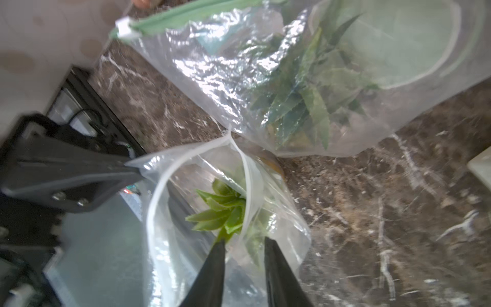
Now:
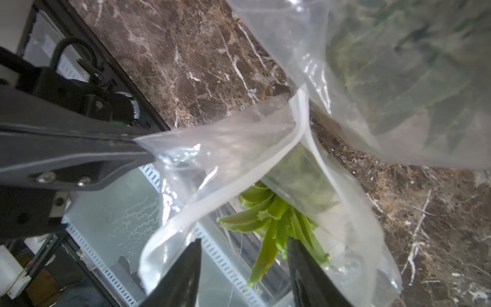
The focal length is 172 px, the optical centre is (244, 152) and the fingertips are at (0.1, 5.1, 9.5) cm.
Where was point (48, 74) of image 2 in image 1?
[65, 128]
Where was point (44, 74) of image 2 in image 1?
[62, 129]
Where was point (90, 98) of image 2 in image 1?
[91, 142]
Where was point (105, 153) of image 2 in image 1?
[105, 174]
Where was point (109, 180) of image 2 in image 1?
[101, 200]
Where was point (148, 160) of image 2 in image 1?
[134, 179]
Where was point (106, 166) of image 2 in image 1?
[101, 188]
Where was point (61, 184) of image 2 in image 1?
[67, 202]
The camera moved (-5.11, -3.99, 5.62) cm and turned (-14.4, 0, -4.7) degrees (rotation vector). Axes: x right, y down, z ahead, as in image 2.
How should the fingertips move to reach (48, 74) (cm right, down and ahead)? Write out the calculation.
In image 1: (65, 128)
Lens distortion: small
Corrected for the turn = (65, 128) rotated by (14.4, 0, 4.7) degrees = (55, 65)
Parallax in y = 65 - 74 = -9 px, too small to triangulate
Depth by eye: about 12.0 cm
Right of the camera: about -13.7 cm
Down from the camera: about -5.1 cm
From the fingertips = (right, down, depth) - fingertips = (-13.7, -5.1, 12.0) - (0.1, 5.1, 9.5) = (-13.8, -10.2, 2.5) cm
Between the fingers? no
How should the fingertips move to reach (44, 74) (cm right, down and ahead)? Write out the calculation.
In image 1: (62, 129)
Lens distortion: small, but non-square pixels can throw off triangulation
Depth by eye: about 11.8 cm
Right of the camera: about -13.8 cm
Down from the camera: about -5.0 cm
From the fingertips = (right, down, depth) - fingertips = (-13.8, -5.0, 11.8) - (0.1, 5.1, 9.5) = (-13.9, -10.1, 2.3) cm
Between the fingers? no
